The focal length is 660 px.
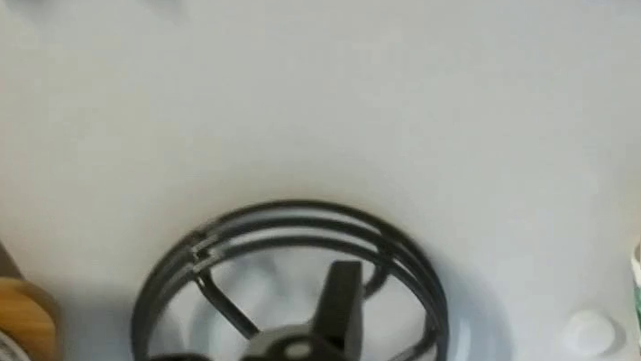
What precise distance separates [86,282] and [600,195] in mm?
264

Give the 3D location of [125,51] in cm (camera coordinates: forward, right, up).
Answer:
(30.1, -8.1, 5.4)

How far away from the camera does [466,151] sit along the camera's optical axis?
1.044 ft

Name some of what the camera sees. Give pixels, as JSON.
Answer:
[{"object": "wire stand", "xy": [297, 208]}]

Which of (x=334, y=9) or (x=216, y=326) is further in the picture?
(x=216, y=326)

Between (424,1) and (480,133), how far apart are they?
0.223ft

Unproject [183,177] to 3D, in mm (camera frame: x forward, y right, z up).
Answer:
(322, -63, 1)

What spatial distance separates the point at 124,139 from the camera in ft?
1.03

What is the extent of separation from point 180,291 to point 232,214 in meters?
0.04

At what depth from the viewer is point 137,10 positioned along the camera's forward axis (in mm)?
294

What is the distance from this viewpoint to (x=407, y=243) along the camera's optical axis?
33.4 cm

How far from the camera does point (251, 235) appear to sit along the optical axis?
0.33m

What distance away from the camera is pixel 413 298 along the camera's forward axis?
0.35 meters

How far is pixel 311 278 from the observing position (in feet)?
1.13

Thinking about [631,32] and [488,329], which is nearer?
[631,32]

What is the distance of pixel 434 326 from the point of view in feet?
1.05

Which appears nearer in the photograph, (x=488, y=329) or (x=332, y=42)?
(x=332, y=42)
